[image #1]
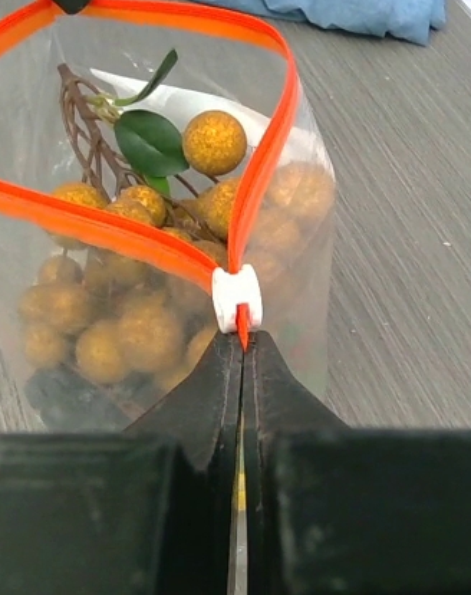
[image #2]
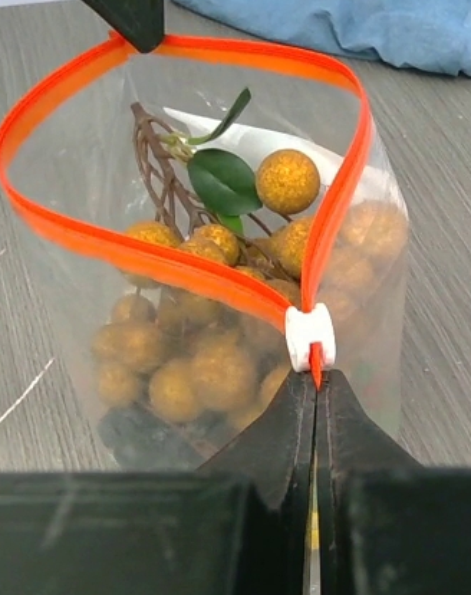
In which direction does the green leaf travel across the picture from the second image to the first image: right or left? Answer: left
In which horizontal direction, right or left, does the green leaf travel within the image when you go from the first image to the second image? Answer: right
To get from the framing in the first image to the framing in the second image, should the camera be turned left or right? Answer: left
